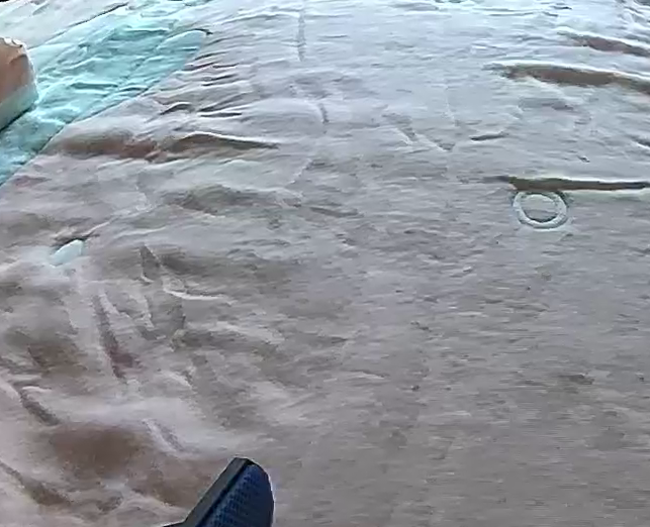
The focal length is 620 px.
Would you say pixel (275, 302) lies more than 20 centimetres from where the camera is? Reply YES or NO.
YES.

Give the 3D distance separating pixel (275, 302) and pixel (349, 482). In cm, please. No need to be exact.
8

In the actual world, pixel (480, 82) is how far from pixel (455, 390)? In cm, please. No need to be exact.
22

